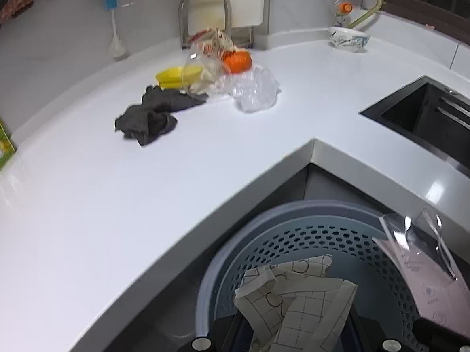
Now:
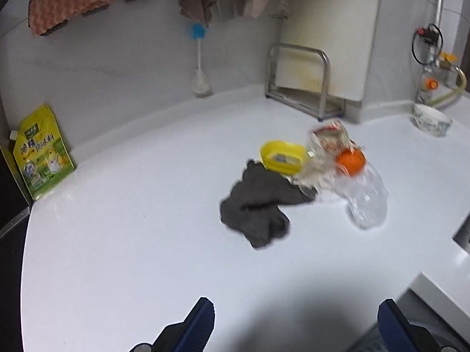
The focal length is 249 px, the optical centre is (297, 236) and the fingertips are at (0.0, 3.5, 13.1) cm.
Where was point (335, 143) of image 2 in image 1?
[212, 44]
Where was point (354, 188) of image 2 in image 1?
[240, 83]
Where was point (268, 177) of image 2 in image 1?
[163, 94]
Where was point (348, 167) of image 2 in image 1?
[232, 65]
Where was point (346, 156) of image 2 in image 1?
[229, 57]
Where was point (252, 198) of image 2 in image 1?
[142, 107]
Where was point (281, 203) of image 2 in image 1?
[173, 109]
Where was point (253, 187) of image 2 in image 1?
[147, 103]
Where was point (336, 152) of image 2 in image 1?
[218, 55]
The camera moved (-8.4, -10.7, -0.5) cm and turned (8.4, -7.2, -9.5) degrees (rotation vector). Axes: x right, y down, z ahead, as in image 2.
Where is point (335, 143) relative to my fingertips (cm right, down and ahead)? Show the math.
Same point in image 1: (212, 44)
Lens distortion: too large to triangulate
Depth by eye ≈ 28.4 cm
Right of the camera ≈ 4.7 cm
Down from the camera ≈ -11.3 cm
From the fingertips = (right, down, depth) − fingertips = (4.7, -11.3, 28.4) − (0.0, 3.5, 13.1) = (4.7, -14.8, 15.3) cm
Between the fingers? no
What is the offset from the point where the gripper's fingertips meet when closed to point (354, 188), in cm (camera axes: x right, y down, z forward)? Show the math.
Same point in image 1: (240, 83)
Lens distortion: too large to triangulate
Depth by eye ≈ 32.0 cm
Right of the camera ≈ 7.6 cm
Down from the camera ≈ -6.4 cm
From the fingertips = (right, down, depth) − fingertips = (7.6, -6.4, 32.0) − (0.0, 3.5, 13.1) = (7.6, -9.9, 18.9) cm
Between the fingers? no
